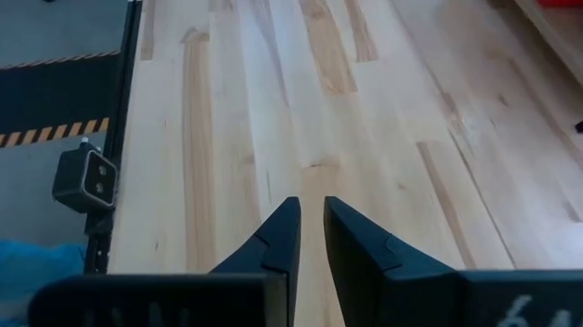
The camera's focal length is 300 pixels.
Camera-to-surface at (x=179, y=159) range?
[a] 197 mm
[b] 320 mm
b
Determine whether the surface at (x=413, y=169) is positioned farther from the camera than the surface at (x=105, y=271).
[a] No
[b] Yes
b
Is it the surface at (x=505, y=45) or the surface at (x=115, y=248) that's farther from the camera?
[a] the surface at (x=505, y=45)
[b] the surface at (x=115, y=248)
a
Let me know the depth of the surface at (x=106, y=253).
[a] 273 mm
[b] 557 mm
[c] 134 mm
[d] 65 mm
a
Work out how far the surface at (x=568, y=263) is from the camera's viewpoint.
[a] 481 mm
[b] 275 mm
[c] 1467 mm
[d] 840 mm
b
